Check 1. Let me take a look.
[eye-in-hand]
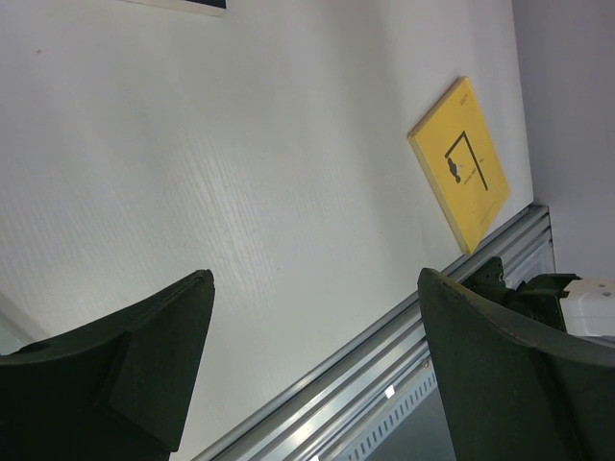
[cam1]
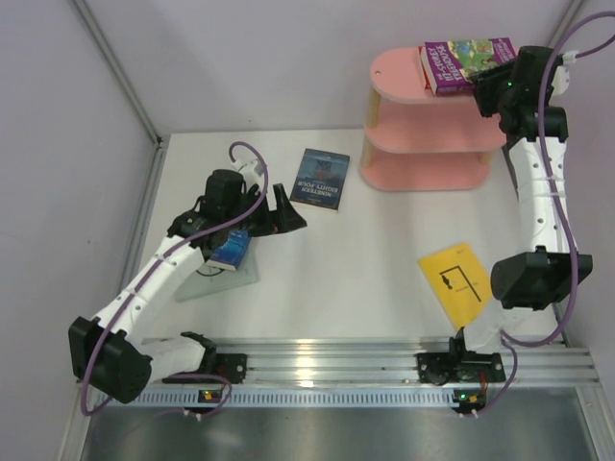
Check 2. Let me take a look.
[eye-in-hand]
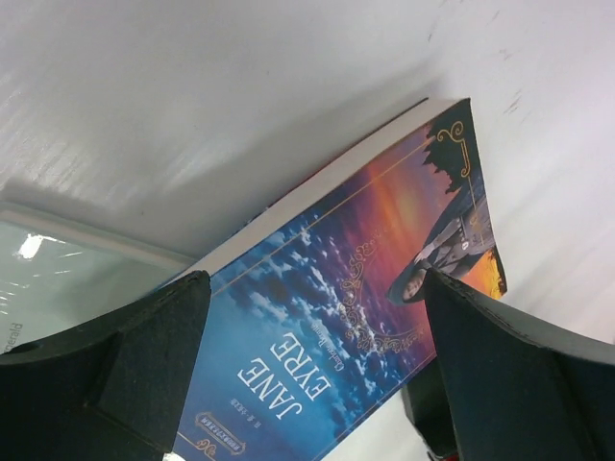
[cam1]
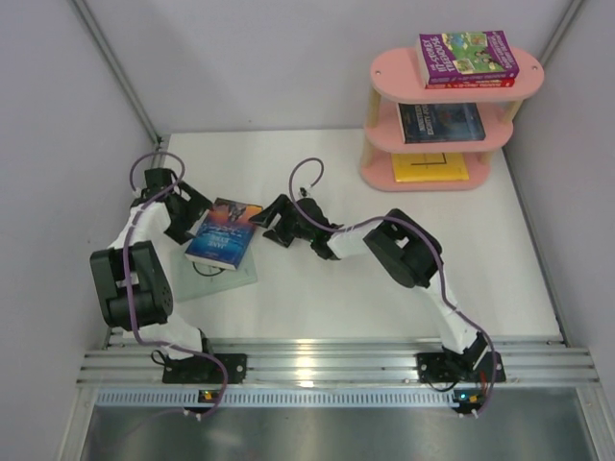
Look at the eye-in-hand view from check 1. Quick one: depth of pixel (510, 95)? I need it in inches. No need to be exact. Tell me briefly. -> Roughly 25 inches.
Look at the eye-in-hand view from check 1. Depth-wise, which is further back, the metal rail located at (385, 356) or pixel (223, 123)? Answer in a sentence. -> The metal rail located at (385, 356), it's more distant.
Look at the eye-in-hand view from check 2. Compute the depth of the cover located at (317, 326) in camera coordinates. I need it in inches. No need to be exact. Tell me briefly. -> Around 7 inches.
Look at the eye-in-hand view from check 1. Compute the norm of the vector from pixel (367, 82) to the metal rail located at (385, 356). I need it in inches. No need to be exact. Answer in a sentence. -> I'd say 13 inches.
